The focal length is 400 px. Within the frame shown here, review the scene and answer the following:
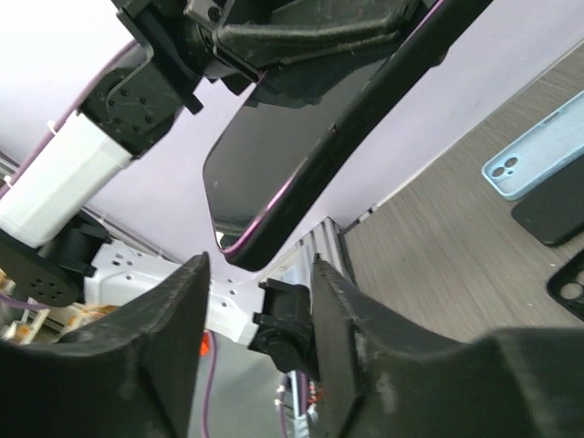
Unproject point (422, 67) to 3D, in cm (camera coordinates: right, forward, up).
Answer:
(3.6, 11.2, 4.2)

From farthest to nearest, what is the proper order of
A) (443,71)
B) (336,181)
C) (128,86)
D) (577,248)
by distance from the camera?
1. (336,181)
2. (443,71)
3. (577,248)
4. (128,86)

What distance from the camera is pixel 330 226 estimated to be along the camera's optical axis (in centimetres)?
75.7

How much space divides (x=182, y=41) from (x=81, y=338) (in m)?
0.24

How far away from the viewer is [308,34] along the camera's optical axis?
12.9 centimetres

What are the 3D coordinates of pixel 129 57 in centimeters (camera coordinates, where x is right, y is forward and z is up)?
(-11.4, 26.7, 11.2)

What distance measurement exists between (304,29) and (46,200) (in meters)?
0.31

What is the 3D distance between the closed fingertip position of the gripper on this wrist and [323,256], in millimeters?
562

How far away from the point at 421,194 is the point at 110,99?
0.47 meters

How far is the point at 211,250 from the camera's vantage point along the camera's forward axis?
2.630 ft

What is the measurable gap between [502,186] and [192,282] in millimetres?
479

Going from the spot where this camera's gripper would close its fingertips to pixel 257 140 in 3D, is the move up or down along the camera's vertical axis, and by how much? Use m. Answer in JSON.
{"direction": "up", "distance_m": 0.047}

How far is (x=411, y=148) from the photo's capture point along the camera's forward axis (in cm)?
70.6

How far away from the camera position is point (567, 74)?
53.3 centimetres

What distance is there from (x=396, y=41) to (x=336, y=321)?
0.253 ft

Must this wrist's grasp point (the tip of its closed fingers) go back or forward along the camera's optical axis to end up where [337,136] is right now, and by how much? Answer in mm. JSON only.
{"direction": "back", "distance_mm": 31}

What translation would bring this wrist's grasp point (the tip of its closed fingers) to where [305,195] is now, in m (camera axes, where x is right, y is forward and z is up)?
(0.017, -0.021, 0.025)

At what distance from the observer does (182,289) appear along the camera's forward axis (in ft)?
0.34

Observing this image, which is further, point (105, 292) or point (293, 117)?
point (105, 292)

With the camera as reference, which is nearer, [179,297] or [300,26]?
[179,297]

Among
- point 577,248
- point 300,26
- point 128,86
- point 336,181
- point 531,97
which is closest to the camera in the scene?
point 300,26

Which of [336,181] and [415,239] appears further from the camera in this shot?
[336,181]

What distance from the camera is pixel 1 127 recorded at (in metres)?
0.64

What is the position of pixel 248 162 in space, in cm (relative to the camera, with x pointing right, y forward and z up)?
(-1.7, 15.1, 2.1)

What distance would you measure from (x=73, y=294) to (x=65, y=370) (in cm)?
40.8

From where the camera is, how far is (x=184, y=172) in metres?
0.70

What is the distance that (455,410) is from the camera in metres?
0.05
